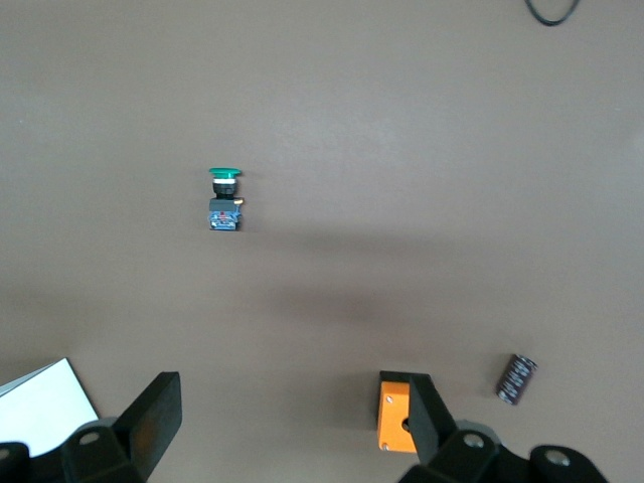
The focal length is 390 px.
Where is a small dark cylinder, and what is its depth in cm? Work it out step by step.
Pixel: (519, 371)
Edges: (504, 400), (527, 357)
Span in the image = sqrt((527 - 504)^2 + (400 - 357)^2) = 49 px
Real span: about 6.5 cm
Depth = focal length * real span / span in the image = 390 * 6.5 / 49 = 51.7 cm
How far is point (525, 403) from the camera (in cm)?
54.3
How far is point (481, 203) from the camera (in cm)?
50.3
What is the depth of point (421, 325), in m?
0.533
